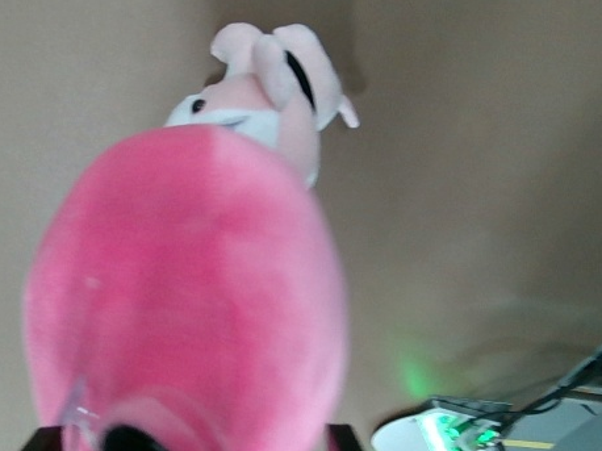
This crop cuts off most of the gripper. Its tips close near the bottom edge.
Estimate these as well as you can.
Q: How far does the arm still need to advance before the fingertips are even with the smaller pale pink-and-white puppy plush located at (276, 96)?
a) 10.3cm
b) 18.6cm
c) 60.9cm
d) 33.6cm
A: b) 18.6cm
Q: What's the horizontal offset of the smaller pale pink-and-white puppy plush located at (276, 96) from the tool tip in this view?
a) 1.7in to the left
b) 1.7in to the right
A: b) 1.7in to the right
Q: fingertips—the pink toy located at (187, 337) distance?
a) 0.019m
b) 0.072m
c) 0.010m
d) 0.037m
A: d) 0.037m
